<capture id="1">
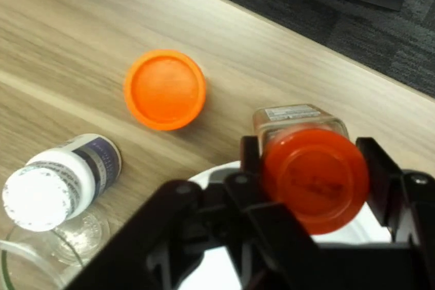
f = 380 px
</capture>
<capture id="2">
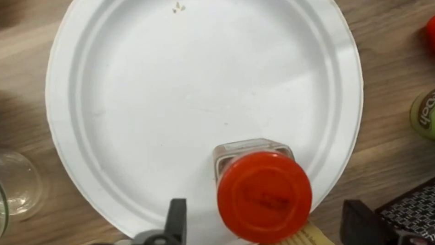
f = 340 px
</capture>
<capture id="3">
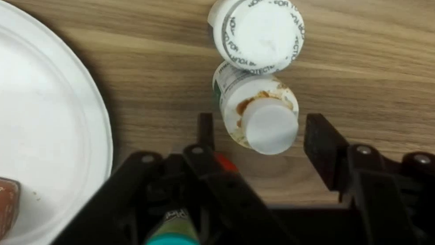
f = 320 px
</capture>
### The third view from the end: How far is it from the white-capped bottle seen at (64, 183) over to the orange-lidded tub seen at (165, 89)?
8.1 cm.

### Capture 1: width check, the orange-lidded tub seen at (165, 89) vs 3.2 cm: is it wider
Yes.

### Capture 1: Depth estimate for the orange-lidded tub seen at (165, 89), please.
24.0 cm.

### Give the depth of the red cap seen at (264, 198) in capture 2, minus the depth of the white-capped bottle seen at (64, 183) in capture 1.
-6.5 cm.

